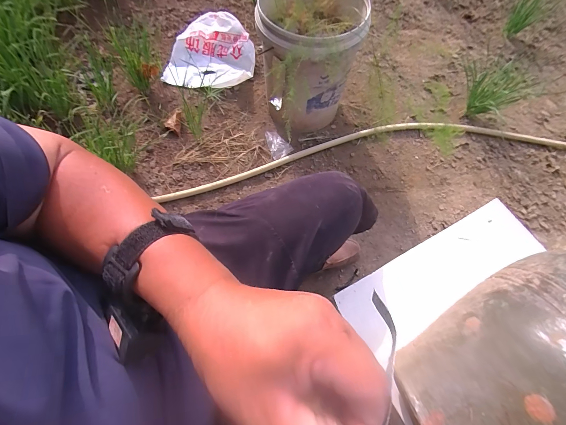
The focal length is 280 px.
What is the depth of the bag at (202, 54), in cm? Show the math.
Edge pixels: (163, 71), (253, 71)
Physical span ≈ 36.4 cm
Apparent span = 253 − 163 = 90 px
Depth = focal length × physical span ÷ apparent span = 280 × 36.4 ÷ 90 = 113.2 cm
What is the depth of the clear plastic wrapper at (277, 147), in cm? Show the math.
Edge pixels: (267, 131), (278, 159)
Physical span ≈ 10.7 cm
Apparent span = √((278 − 267)² + (159 − 131)²) = 30 px
Depth = focal length × physical span ÷ apparent span = 280 × 10.7 ÷ 30 = 99.9 cm
